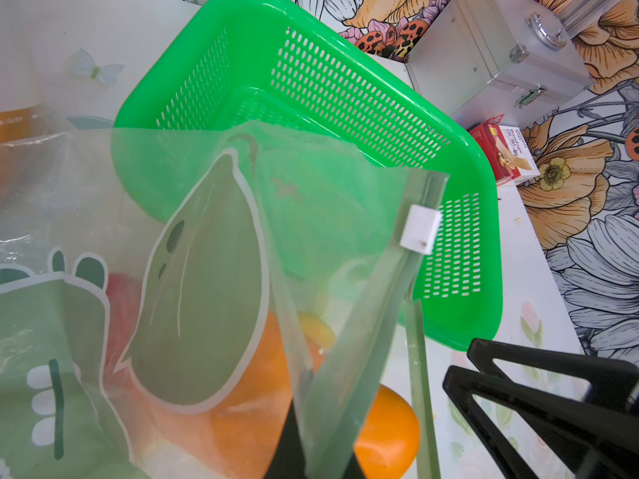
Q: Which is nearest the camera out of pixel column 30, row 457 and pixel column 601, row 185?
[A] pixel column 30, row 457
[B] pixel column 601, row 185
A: [A]
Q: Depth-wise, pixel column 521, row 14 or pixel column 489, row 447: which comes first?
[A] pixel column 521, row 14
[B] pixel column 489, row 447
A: [B]
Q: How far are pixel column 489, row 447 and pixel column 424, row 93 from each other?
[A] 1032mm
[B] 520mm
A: [B]
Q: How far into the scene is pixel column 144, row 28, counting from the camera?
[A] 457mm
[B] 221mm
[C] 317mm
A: [C]
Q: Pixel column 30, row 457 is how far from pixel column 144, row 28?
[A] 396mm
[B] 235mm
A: [A]
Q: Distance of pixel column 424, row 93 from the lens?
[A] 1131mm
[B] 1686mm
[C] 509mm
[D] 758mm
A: [C]
